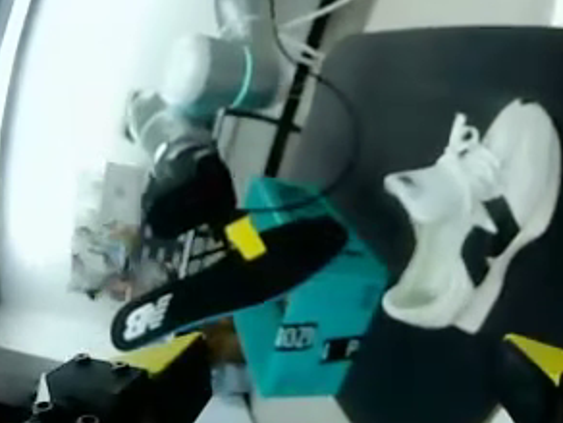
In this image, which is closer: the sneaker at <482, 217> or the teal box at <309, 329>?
It looks like the sneaker is nearer.
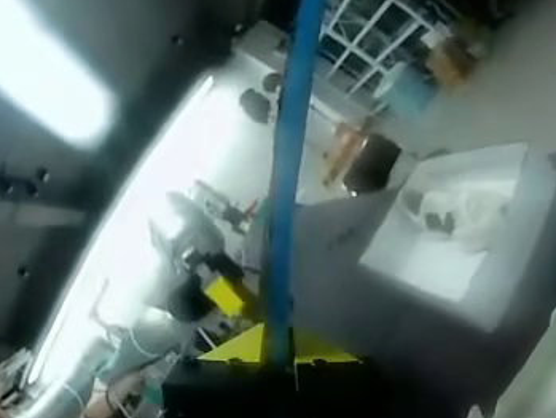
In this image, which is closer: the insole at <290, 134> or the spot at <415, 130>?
It looks like the insole at <290, 134> is nearer.
